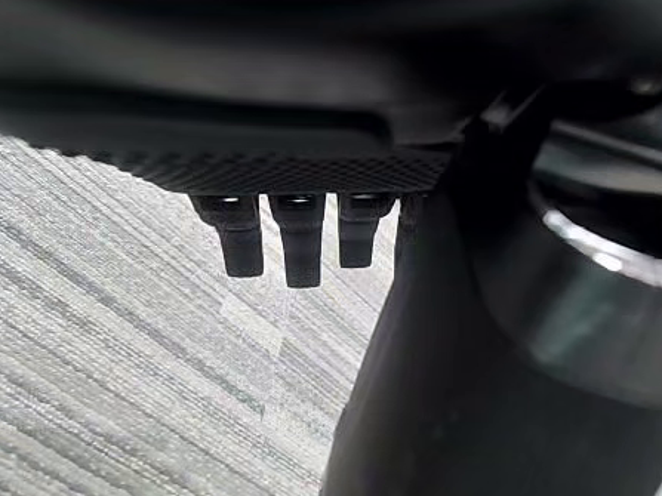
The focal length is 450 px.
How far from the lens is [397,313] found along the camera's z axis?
0.069 metres

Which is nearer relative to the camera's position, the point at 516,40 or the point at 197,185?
the point at 516,40

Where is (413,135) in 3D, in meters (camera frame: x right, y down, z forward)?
(0.012, -0.016, 0.064)

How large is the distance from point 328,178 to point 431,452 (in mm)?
51

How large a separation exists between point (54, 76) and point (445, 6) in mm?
44

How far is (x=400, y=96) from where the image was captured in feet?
0.184

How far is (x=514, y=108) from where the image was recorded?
6.0 centimetres

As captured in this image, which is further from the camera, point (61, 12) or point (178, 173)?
point (178, 173)

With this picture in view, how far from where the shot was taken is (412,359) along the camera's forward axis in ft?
0.209

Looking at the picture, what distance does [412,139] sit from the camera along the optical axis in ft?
0.212

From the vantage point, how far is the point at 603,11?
1.82 inches

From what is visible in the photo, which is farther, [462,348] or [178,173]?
[178,173]

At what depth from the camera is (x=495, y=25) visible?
0.047 metres

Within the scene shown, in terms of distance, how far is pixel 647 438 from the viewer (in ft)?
0.180

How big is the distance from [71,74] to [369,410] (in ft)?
0.199

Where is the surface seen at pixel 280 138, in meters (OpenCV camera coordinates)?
(-0.007, -0.016, 0.065)

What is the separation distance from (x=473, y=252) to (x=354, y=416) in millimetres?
36

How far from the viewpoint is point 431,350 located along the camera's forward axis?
0.200ft

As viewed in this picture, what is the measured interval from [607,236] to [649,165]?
0.010m

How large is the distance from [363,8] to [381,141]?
22mm

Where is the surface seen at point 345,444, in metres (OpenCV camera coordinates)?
(0.003, 0.033, 0.076)
